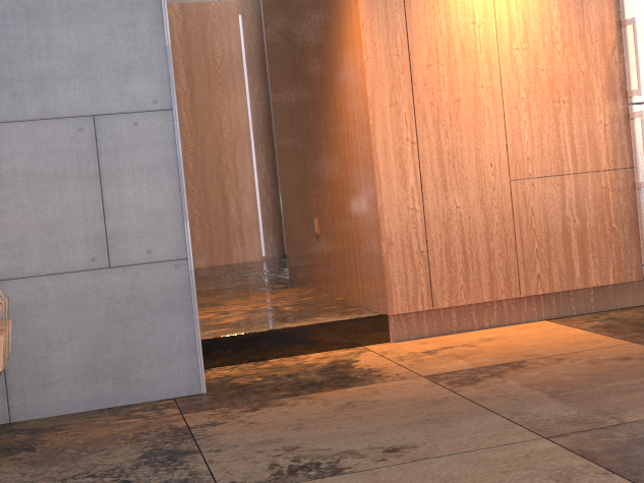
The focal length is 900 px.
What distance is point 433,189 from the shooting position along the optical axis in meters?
5.01

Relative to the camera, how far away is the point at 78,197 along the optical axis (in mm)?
4037

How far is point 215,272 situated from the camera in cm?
848

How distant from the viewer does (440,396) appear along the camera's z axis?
3770mm

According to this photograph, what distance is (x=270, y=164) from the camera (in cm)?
927

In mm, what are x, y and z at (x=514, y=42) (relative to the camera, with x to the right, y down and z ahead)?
(1090, -1133, 5107)

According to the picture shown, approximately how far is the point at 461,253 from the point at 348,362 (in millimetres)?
965

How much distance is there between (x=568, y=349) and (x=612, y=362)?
373mm

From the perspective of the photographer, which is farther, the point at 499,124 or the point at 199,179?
the point at 199,179

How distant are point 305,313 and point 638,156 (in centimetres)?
215

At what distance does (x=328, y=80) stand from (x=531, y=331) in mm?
1955

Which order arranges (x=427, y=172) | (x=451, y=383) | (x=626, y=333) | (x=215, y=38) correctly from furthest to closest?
(x=215, y=38) → (x=427, y=172) → (x=626, y=333) → (x=451, y=383)

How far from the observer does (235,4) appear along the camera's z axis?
9.10 metres

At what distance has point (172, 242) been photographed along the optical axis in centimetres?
416

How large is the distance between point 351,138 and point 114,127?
1.63 metres

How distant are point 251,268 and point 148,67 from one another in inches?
176

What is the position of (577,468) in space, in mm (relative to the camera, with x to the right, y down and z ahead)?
(770, 683, 2766)

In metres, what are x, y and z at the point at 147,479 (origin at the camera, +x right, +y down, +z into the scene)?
(-0.59, 0.80, 3.03)

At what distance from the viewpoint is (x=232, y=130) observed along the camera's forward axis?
9157 millimetres

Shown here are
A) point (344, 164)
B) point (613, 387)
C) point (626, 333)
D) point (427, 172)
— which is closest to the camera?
point (613, 387)

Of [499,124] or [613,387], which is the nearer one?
[613,387]

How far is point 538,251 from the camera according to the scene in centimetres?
520

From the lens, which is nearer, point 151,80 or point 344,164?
point 151,80
